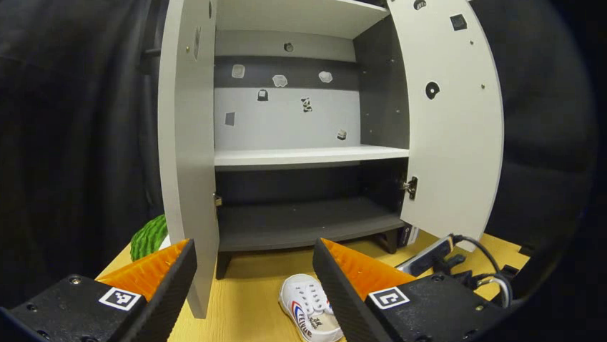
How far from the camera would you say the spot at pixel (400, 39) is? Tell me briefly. Maybe 44.9 cm.
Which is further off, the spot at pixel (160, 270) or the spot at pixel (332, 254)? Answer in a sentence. I think the spot at pixel (332, 254).
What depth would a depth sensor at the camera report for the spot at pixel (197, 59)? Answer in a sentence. I'd say 20.1 cm.
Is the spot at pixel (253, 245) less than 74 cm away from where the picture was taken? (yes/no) Yes
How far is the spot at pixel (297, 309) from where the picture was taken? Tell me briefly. Approximately 31.6 cm.
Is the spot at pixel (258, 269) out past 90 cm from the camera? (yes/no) No
